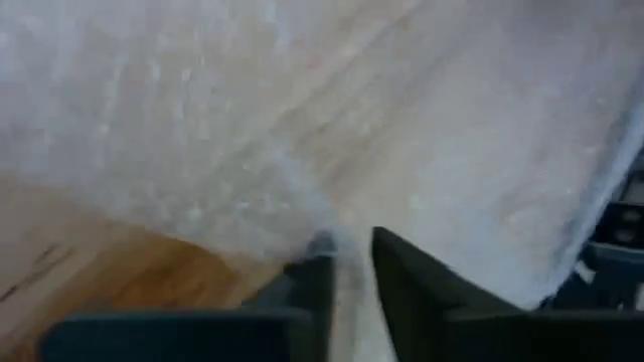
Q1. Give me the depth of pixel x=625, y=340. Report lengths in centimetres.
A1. 3.5 cm, roughly.

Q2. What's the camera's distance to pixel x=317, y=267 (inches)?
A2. Pixel x=317, y=267 sits about 2.9 in away.

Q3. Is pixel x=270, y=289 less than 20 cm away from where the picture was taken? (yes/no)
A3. Yes

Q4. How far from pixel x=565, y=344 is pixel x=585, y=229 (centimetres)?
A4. 26.8 cm

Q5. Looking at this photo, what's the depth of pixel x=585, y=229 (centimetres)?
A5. Looks like 24.2 cm.

